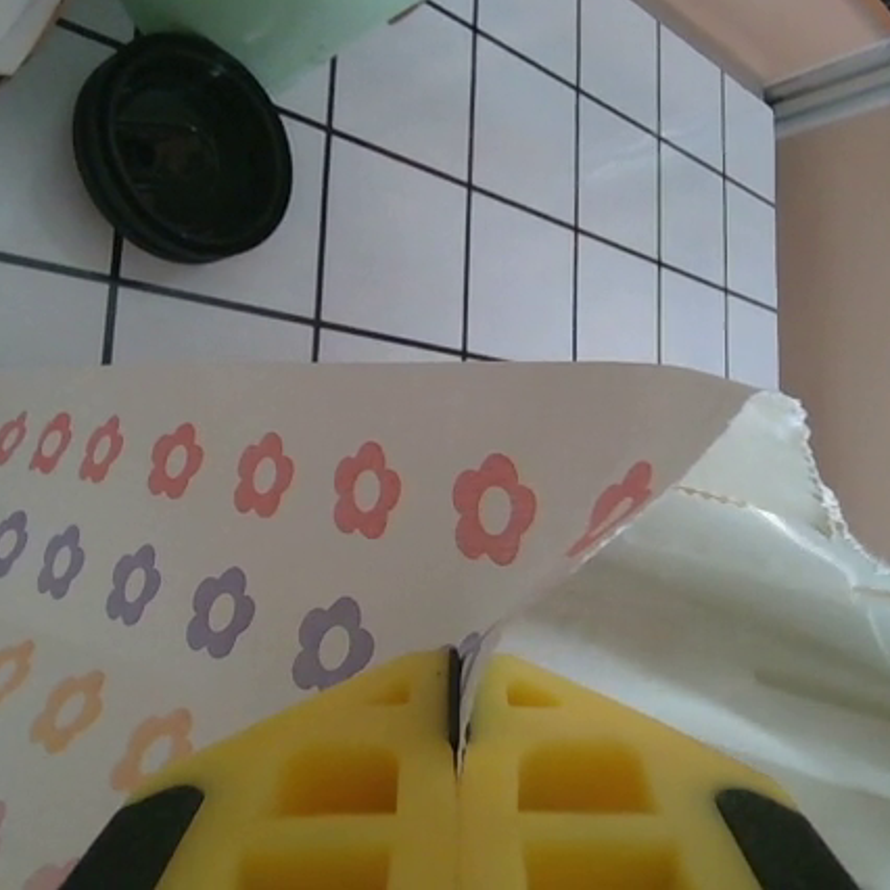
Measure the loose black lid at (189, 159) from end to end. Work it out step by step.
Actual span ≈ 8.8 cm
Opposite edges: (106, 60), (259, 242)
Apparent span = √((259 - 106)² + (242 - 60)²) = 238 px
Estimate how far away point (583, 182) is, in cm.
56.1
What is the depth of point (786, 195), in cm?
82.0
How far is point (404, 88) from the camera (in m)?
0.45
